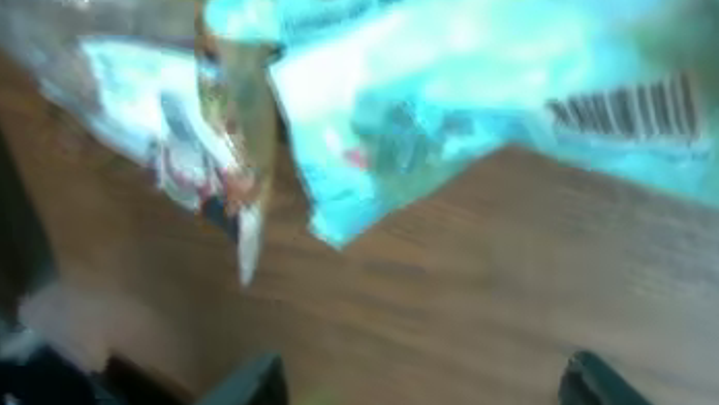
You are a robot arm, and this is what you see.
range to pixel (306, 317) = 28.4cm
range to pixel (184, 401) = 43.9cm
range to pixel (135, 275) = 38.5cm
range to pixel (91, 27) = 19.3cm
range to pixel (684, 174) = 11.0cm
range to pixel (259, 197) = 20.5cm
